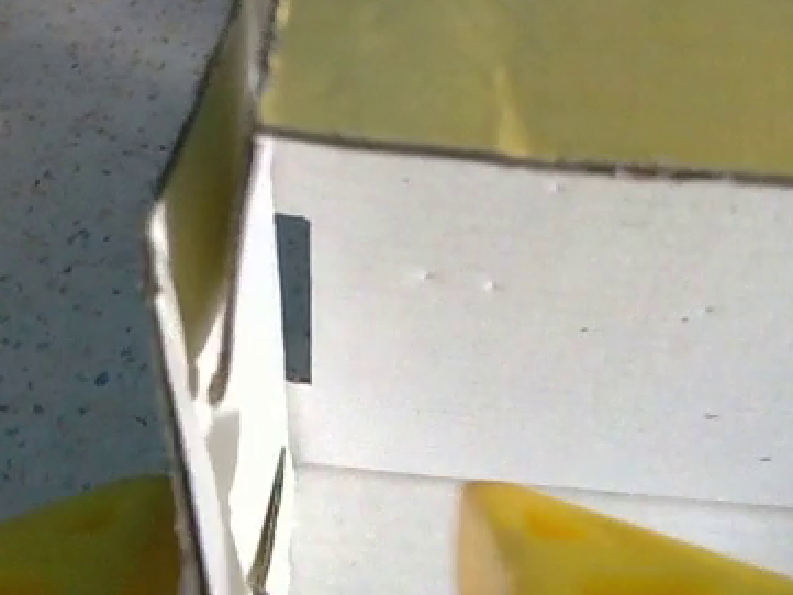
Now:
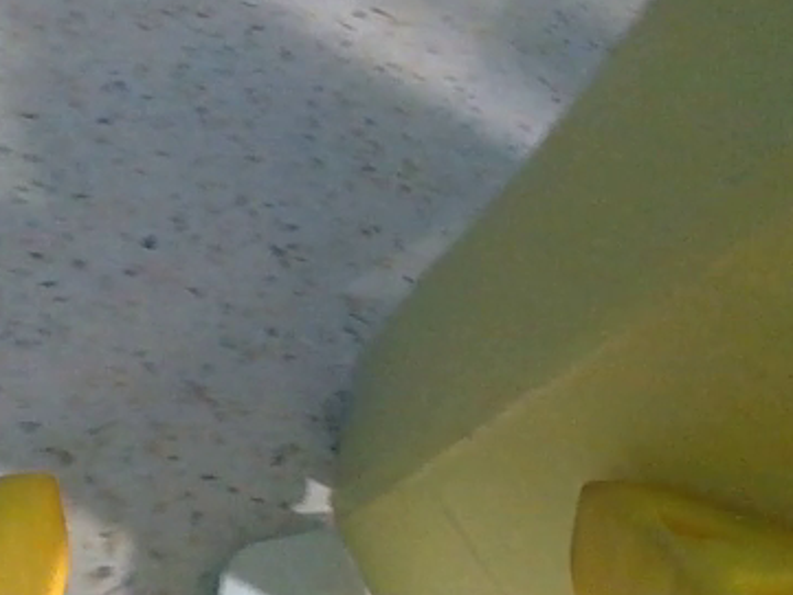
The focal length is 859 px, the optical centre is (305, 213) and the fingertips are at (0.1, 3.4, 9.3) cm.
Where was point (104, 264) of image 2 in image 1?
[60, 407]
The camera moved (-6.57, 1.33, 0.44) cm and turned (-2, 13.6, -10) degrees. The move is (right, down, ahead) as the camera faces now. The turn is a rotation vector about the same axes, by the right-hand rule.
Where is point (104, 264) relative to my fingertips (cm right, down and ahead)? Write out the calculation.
Match in image 1: (60, 407)
Lens distortion: small
Corrected for the turn = (60, 407) rotated by (2, -13.6, 10) degrees = (-210, 326)
Disparity in x = -210 - 104 = -314 px
Pixels from centre = -210 - 305 = -515 px
Depth = (focal length · move right - pixels from centre · move ahead) / disparity = (859 · (-6.57) - (-515) · 0.44) / (-314) = (-5643.63 - (-226.6)) / (-314) = -5417.03 / (-314) = 17.3 cm
Right of the camera = (x - centre x) · depth / focal length = (104 - 305) · 17.3 / 859 = -4.0 cm
Down from the camera = (y - centre y) · depth / focal length = (264 - 213) · 17.3 / 859 = 1.0 cm
From the fingertips = (right, down, depth) - fingertips = (-4.0, 1.0, 17.3) - (0.1, 3.4, 9.3) = (-4.1, -2.4, 8.0) cm
Between the fingers? no
